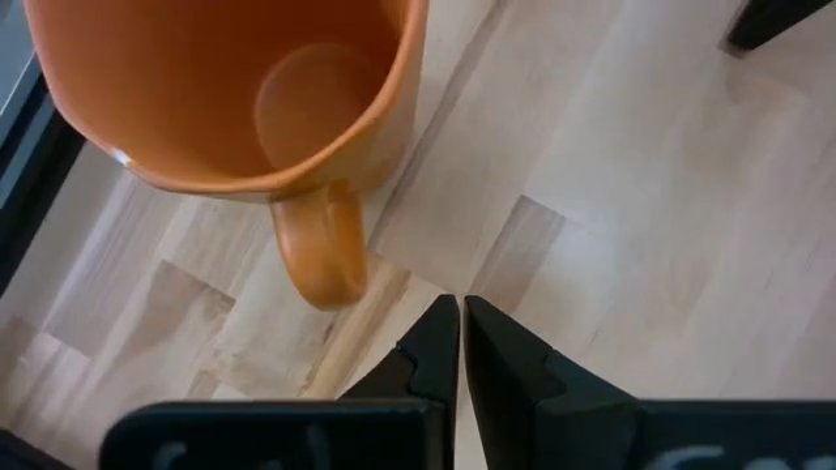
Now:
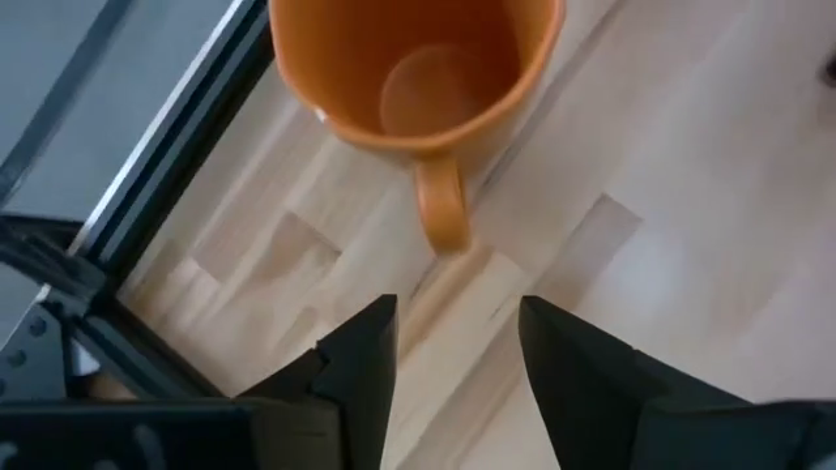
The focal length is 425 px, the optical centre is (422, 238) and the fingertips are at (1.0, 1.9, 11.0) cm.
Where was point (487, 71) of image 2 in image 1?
[374, 67]
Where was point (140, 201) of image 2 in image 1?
out of view
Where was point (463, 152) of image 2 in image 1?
[336, 176]
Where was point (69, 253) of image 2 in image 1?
out of view
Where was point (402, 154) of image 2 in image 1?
[259, 195]
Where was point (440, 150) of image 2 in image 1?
[297, 185]
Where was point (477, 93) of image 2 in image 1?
[363, 99]
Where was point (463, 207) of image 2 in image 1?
[357, 236]
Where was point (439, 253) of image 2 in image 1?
[321, 307]
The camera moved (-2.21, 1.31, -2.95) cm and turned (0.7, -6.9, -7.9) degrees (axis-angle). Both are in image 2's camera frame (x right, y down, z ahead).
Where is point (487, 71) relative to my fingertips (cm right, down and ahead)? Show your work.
Same point in image 1: (374, 67)
Lens distortion: small
With the camera's turn undone = (374, 67) rotated by (-0.7, 6.9, 7.9) degrees = (449, 72)
Shift in x = 449 - 487 = -38 px
Pixels from centre = 449 - 422 = 27 px
Depth = (focal length * move right - pixels from centre * move ahead) / shift = (425 * (-2.21) - 27 * (-2.95)) / (-38) = (-939.25 - (-79.65)) / (-38) = -859.6 / (-38) = 22.6 cm
Right of the camera = (x - centre x) * depth / focal length = (487 - 422) * 22.6 / 425 = 3.5 cm
Down from the camera = (y - centre y) * depth / focal length = (71 - 238) * 22.6 / 425 = -8.9 cm
From the fingertips = (right, down, depth) - fingertips = (3.5, -8.9, 22.6) - (1.0, 1.9, 11.0) = (2.5, -10.8, 11.6) cm
Would closing now pinch that exact spot? no
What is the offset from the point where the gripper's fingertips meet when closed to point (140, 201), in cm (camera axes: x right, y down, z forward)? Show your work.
Same point in image 1: out of view, so can't triangulate
Estimated depth: about 24.5 cm
Right of the camera: about -16.4 cm
Down from the camera: about -2.2 cm
From the fingertips = (right, down, depth) - fingertips = (-16.4, -2.2, 24.5) - (1.0, 1.9, 11.0) = (-17.4, -4.1, 13.5) cm
Would closing now pinch that exact spot? no
